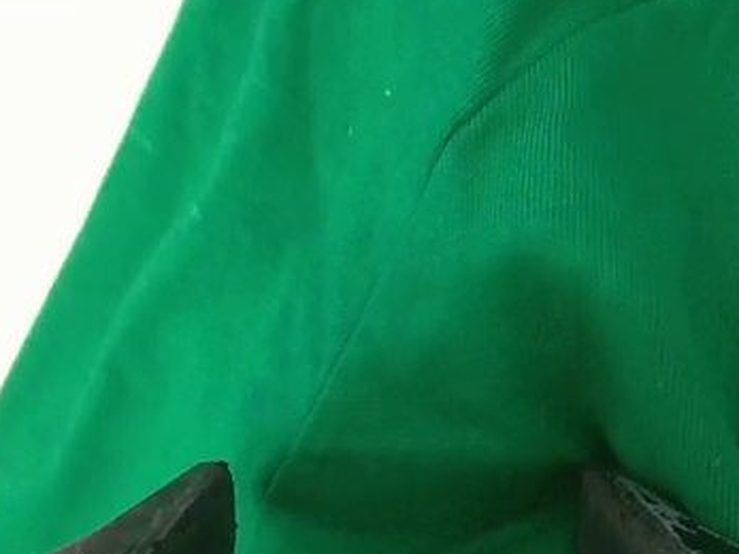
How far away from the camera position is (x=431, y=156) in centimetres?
14.7

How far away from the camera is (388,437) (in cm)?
14.7

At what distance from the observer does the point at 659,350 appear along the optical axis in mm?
132

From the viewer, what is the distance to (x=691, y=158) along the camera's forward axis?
0.137m

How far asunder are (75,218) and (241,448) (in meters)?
0.078

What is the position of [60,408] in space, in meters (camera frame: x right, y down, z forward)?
(-0.067, 0.029, 0.202)

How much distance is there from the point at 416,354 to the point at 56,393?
97 mm

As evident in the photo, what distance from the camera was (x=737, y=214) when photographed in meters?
0.136

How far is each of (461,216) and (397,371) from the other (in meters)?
0.026

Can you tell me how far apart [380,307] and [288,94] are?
47mm

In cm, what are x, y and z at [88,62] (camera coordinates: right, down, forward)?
(-6.2, -4.7, 21.0)

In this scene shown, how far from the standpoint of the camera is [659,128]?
0.137 meters

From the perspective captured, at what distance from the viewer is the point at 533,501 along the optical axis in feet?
0.486

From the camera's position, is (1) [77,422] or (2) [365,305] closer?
(2) [365,305]

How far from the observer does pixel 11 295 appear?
0.227 m

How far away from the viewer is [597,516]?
12.5 cm

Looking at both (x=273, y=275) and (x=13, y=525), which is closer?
(x=273, y=275)

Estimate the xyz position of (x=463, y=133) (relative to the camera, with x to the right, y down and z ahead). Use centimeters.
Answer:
(1.5, -2.2, 14.4)

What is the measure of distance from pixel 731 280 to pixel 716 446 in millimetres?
25

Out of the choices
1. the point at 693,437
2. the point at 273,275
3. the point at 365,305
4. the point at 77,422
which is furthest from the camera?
the point at 77,422

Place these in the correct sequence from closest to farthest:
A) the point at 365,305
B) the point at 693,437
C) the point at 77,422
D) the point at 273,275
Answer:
the point at 693,437 < the point at 365,305 < the point at 273,275 < the point at 77,422

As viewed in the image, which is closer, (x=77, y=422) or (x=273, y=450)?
(x=273, y=450)

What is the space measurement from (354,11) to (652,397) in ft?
0.276
